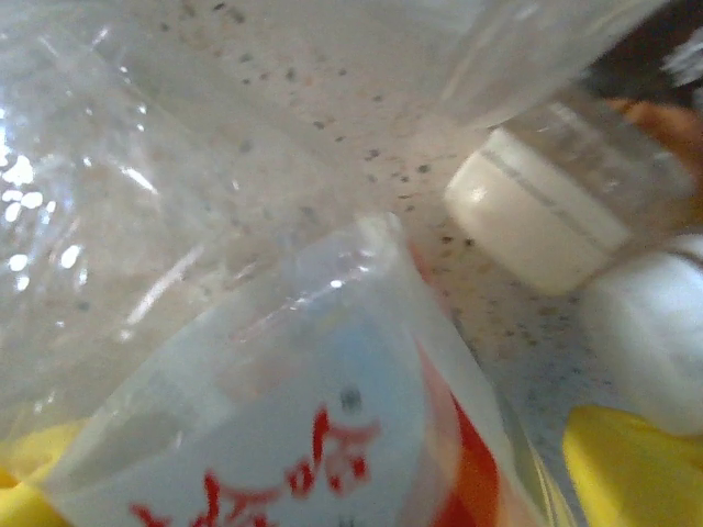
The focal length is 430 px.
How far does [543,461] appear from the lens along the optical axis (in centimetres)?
12.2

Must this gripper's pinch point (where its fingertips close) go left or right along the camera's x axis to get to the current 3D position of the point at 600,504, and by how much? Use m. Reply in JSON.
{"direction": "right", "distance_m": 0.046}

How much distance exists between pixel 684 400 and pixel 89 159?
0.12m

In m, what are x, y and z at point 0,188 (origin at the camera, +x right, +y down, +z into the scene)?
(-0.080, -0.018, 0.097)

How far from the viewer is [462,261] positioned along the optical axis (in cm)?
10.4

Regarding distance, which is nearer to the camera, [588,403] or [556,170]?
[556,170]

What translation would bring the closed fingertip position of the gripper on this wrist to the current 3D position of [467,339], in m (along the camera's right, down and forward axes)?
(0.028, -0.016, 0.017)

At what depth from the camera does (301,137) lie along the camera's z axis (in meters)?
0.10

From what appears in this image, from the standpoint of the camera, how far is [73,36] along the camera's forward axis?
3.47 inches

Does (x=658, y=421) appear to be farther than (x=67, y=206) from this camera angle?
No

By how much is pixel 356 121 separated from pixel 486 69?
0.03 meters

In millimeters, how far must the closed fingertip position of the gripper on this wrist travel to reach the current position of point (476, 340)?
38

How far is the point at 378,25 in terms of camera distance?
3.49 inches

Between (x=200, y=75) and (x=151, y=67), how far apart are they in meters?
0.01

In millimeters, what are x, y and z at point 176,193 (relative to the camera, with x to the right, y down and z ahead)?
(-40, -17, 98)

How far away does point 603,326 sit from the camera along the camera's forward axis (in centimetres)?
7.5

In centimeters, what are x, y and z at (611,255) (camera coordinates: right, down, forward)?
(4.4, -0.2, 7.2)

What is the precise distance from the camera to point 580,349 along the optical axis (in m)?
0.11

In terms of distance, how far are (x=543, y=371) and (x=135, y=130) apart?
0.12 metres

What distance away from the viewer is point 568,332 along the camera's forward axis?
11.0 cm

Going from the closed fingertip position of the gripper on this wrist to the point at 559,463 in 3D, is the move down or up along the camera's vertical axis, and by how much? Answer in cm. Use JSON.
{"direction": "down", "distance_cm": 2.2}

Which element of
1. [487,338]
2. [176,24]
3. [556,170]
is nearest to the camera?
[556,170]

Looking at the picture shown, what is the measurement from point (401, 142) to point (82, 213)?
0.07m

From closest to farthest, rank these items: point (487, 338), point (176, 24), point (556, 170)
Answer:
point (556, 170)
point (176, 24)
point (487, 338)

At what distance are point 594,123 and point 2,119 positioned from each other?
11.7 centimetres

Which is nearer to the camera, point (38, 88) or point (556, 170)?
point (556, 170)

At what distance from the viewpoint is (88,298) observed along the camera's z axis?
0.345ft
